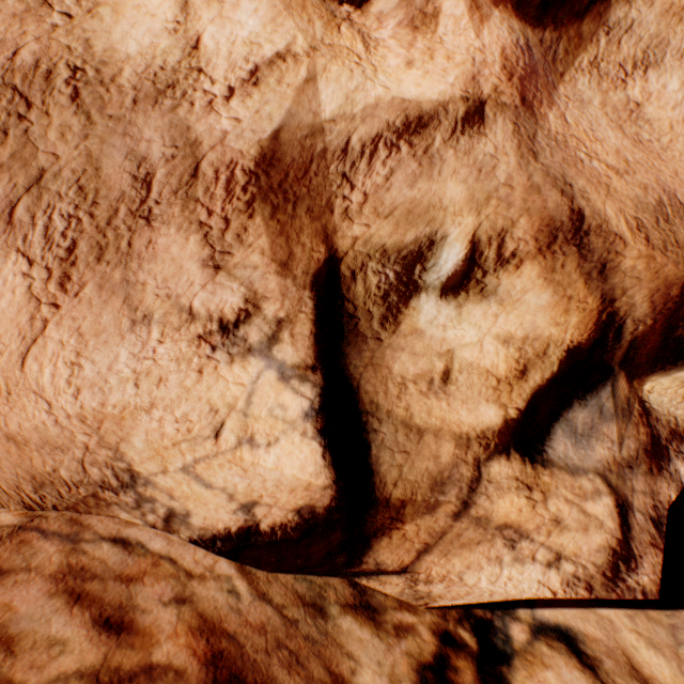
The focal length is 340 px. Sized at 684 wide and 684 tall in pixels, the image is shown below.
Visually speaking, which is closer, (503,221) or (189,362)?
(189,362)

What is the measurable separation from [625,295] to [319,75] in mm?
2724

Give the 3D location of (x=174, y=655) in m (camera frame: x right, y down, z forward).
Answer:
(-0.97, 1.83, 1.99)

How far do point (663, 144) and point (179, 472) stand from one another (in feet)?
16.6

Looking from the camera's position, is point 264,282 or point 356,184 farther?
point 356,184

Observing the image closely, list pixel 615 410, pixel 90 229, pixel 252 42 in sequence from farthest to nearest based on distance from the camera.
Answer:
pixel 615 410, pixel 252 42, pixel 90 229

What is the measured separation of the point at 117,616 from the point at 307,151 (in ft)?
10.4

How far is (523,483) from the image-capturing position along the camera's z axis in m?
2.55

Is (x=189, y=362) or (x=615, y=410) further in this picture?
(x=615, y=410)

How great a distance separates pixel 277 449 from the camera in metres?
2.18

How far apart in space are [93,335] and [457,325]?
2.45m

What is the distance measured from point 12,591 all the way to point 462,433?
9.73 ft

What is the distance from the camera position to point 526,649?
2.91 metres

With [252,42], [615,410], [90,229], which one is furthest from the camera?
[615,410]

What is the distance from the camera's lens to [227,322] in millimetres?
2189

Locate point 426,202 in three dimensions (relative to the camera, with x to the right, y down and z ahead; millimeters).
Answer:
(600, -985, 2416)

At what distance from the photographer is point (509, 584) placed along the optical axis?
261cm

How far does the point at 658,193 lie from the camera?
277 centimetres

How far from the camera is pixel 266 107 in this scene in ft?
7.24

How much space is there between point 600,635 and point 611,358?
8.59ft

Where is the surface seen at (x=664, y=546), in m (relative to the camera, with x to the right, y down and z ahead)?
(3.76, 2.39, 3.99)

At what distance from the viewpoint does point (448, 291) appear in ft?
8.53

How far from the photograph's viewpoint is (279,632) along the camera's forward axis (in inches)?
92.3
